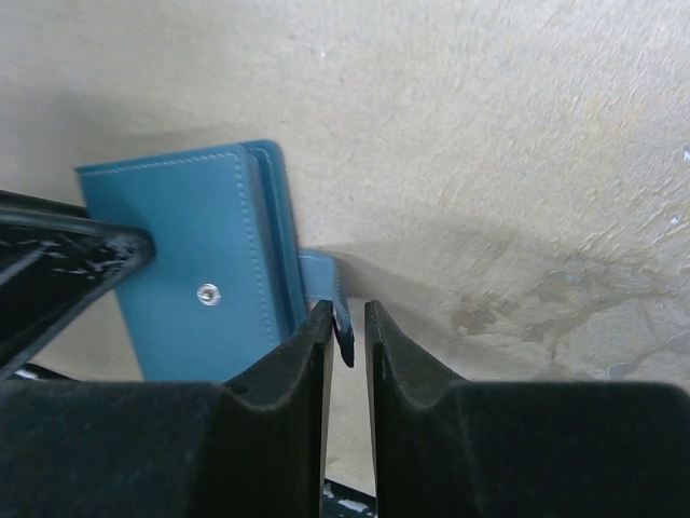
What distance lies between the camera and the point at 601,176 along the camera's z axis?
13.2 cm

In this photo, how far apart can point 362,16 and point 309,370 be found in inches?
4.34

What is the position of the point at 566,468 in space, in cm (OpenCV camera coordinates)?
(1.6, 1.5, 3.0)

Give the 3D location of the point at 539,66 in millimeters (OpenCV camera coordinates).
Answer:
(56, -60, 126)

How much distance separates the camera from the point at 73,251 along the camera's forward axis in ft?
0.440

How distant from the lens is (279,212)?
153mm

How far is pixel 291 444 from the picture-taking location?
0.197 ft

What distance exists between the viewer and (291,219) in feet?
0.526

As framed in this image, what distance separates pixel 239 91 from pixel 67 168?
0.286 ft

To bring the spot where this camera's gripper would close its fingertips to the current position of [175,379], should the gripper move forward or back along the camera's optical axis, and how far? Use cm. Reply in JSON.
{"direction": "forward", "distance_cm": 2.2}

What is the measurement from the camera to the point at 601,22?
11.9 cm

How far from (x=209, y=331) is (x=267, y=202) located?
5.5cm

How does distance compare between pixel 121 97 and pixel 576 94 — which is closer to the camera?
pixel 576 94

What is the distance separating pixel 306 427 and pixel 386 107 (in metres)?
0.105

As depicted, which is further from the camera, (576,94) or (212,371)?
(212,371)

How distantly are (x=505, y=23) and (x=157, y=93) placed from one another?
0.122m

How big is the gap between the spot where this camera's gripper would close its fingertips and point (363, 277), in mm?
17

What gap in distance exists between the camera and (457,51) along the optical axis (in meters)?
0.130

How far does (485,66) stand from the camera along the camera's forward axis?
129 millimetres

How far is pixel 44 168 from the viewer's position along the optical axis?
0.179 metres

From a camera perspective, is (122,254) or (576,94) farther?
(122,254)

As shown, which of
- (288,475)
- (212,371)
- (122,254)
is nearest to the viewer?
(288,475)

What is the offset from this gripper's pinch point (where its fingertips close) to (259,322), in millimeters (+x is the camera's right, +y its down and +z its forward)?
(-33, 5, 7)

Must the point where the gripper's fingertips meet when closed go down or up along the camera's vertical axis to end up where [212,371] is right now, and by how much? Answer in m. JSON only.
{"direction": "down", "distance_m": 0.027}

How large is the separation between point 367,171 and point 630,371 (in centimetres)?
11.9

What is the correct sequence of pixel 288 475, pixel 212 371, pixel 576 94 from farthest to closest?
pixel 212 371
pixel 576 94
pixel 288 475

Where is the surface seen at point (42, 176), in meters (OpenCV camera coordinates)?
(-0.134, -0.038, 0.180)
